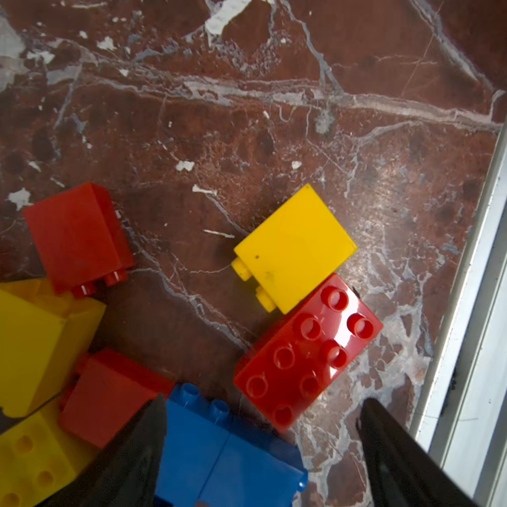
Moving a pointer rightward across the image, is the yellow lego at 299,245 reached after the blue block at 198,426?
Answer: yes
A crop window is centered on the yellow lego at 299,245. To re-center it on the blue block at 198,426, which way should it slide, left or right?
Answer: left
